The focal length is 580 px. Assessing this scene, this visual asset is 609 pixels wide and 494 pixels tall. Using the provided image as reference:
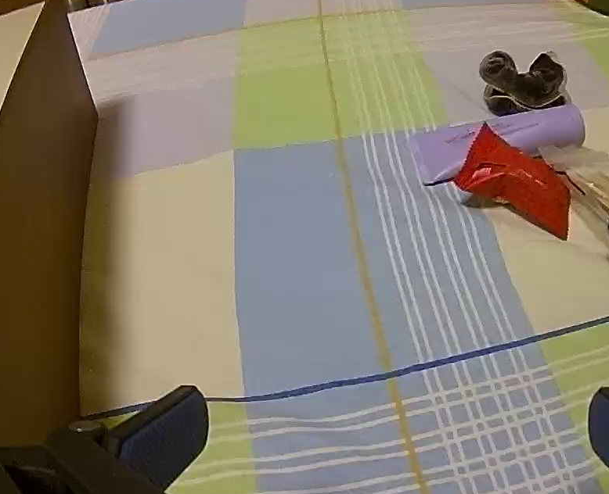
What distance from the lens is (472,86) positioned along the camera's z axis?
408mm

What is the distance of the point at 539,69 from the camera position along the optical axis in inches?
14.54

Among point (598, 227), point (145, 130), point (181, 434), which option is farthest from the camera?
point (145, 130)

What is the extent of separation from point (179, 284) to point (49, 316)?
77 mm

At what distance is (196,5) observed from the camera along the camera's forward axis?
53.4 cm

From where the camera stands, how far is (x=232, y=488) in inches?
9.42

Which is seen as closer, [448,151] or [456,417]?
[456,417]

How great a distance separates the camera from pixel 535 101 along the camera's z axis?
360mm

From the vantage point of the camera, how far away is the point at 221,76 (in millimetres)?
443

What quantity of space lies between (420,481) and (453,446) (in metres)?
0.02

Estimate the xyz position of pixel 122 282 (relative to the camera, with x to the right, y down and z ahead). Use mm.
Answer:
(-104, 20, 320)

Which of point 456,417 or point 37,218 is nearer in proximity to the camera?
point 456,417

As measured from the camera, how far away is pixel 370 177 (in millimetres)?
354

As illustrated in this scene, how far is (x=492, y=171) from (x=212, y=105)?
212mm

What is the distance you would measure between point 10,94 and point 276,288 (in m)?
0.17

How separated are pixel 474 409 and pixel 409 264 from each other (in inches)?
3.53

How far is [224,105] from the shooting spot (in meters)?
0.42

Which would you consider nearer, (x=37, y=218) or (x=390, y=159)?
(x=37, y=218)

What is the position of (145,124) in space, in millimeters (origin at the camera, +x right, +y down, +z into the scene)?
(-118, -89, 414)

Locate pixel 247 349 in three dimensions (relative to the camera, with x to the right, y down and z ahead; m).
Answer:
(-0.029, 0.050, 0.285)

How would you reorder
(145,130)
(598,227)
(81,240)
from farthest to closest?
(145,130), (81,240), (598,227)

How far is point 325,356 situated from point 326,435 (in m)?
0.04

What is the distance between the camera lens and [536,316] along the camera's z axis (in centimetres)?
27.8
